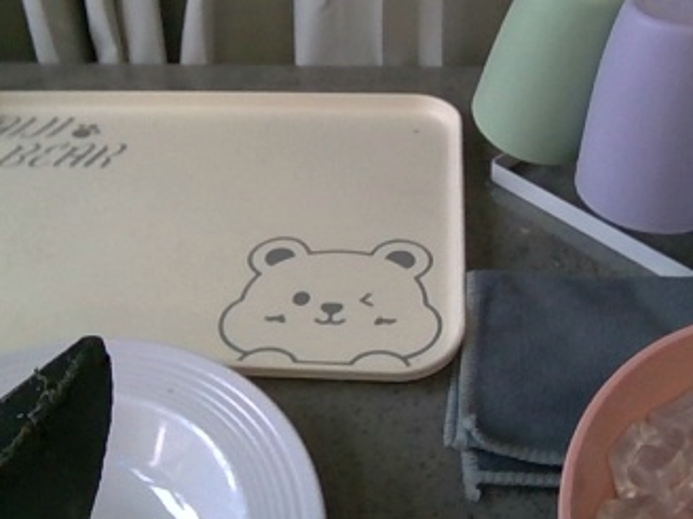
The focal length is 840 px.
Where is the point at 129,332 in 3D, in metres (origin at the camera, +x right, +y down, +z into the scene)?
(-0.111, 0.037, 0.446)

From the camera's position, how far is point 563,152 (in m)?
0.454

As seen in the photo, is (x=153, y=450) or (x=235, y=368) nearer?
(x=153, y=450)

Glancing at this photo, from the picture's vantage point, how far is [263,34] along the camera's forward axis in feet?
2.262

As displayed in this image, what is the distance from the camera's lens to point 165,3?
0.678 metres

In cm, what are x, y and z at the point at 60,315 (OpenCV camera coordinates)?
(-15.1, 2.9, 46.0)

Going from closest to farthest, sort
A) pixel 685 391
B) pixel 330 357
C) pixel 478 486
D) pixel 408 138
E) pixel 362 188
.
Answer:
pixel 685 391
pixel 478 486
pixel 330 357
pixel 362 188
pixel 408 138

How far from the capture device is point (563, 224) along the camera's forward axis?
500 millimetres

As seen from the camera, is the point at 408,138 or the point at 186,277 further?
the point at 408,138

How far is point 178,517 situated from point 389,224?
0.722 feet

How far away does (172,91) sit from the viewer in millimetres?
634

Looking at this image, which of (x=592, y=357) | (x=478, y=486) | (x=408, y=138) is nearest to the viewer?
(x=478, y=486)

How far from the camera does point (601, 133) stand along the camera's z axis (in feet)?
1.315

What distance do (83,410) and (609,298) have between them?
0.366 meters

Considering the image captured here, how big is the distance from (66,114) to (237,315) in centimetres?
27.3

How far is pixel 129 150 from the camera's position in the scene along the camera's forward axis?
58.9cm

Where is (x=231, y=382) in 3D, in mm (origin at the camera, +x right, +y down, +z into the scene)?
(-48, 52, 367)

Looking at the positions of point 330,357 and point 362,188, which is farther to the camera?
point 362,188

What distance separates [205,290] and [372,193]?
128 mm

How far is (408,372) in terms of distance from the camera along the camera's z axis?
0.408 meters

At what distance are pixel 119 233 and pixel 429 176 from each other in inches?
7.77

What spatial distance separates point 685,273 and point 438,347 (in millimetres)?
137

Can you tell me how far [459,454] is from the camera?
0.377 m
